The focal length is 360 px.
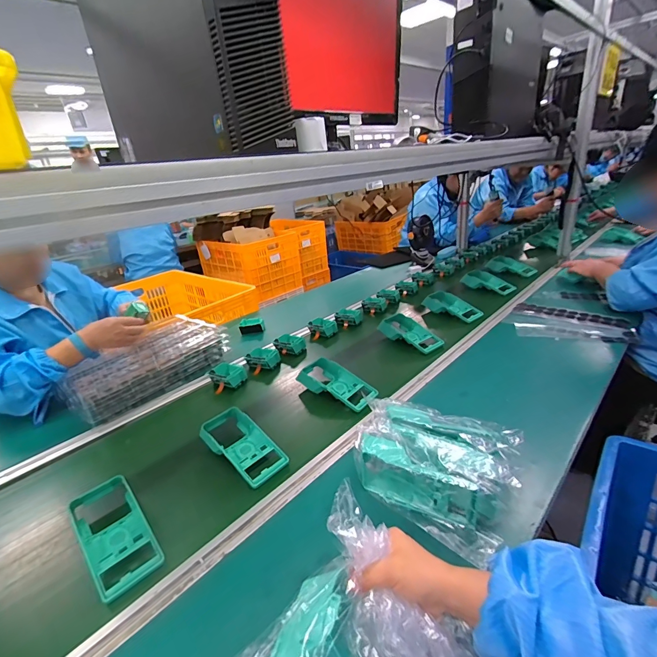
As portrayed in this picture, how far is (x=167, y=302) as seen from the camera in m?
1.85

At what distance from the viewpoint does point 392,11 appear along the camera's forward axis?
0.88 m

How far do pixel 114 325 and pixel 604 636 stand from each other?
1017mm

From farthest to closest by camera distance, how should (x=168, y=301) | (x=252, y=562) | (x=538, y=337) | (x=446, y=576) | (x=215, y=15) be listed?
(x=168, y=301) > (x=538, y=337) > (x=252, y=562) > (x=215, y=15) > (x=446, y=576)

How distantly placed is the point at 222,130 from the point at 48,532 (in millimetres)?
658

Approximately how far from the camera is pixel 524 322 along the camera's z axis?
1.10 m

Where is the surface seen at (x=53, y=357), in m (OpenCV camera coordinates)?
(-0.647, 0.068, 0.856)

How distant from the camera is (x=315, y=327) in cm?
112.3

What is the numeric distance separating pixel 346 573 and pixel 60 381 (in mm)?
794

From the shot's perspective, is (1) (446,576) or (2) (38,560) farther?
(2) (38,560)

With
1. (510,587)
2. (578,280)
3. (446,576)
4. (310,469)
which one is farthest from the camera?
(578,280)

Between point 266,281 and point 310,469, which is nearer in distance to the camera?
point 310,469

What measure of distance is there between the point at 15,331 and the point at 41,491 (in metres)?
0.45

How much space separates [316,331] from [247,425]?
45.3cm

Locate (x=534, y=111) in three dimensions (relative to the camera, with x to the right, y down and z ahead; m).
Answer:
(0.719, -0.758, 1.271)

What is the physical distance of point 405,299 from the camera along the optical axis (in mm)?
1419

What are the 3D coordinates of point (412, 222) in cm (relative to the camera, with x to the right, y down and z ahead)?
(38.4, -48.2, 166.5)

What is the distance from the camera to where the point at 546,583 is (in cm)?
34.2

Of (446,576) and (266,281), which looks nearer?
(446,576)

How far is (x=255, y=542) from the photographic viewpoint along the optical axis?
0.52 m

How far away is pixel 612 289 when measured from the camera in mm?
1143

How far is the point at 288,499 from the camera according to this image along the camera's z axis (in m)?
0.58

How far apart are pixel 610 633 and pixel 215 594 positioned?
425 mm
